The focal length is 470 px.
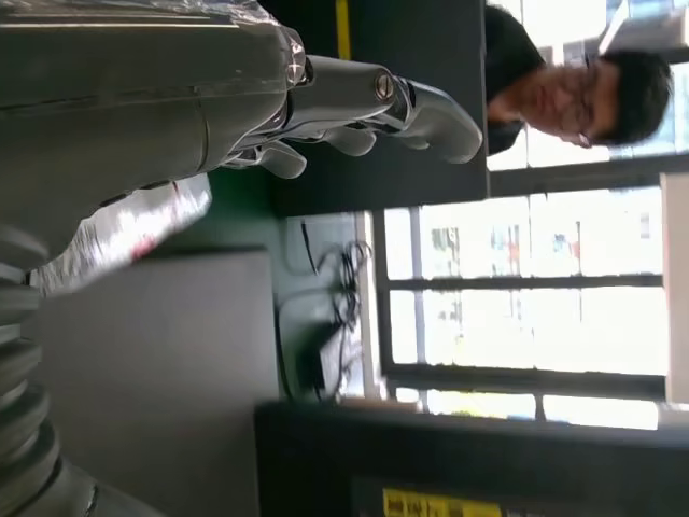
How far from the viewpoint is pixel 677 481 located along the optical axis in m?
0.289

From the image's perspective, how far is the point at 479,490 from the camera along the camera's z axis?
0.337 m

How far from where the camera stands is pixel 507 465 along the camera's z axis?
33.2cm

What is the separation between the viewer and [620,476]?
302 mm

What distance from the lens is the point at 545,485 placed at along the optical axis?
0.319 m

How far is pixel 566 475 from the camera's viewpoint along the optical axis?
1.033 ft

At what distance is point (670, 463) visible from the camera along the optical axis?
291 mm

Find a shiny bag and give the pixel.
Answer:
(130, 226)

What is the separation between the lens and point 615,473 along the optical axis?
30.3 cm
